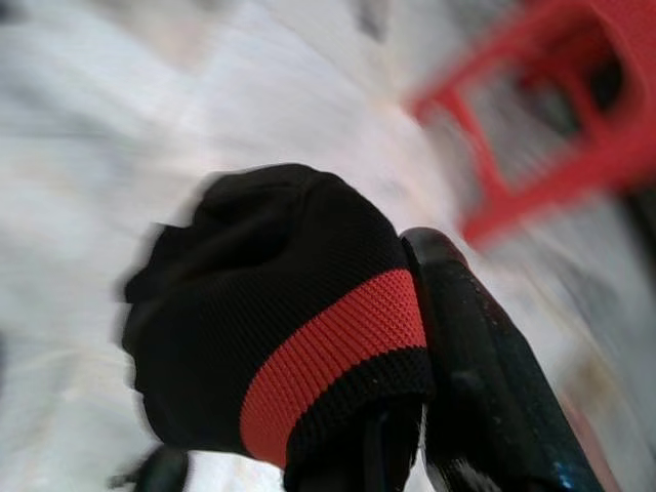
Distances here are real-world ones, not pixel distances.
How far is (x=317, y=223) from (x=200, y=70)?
76.8cm

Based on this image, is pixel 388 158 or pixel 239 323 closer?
pixel 239 323

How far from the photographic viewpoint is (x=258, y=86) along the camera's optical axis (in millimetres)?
777

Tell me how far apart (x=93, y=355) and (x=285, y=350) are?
24.50 inches

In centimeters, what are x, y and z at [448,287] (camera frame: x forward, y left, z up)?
(6.7, -1.9, -0.8)

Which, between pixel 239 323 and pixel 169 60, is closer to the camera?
pixel 239 323

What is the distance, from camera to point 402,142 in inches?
33.14

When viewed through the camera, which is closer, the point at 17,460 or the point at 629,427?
the point at 17,460

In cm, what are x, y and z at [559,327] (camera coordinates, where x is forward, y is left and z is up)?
(85.8, -47.8, -18.9)

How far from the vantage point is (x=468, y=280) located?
6.9 cm

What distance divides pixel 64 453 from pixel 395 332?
659 mm

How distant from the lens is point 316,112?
2.626 ft

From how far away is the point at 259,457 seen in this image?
6.7cm

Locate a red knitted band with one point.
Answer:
[338, 350]

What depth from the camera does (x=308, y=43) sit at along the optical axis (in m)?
0.822

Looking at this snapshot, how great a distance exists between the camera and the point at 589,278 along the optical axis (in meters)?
0.918

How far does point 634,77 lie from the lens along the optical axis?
51.1 cm

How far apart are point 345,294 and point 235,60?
808mm
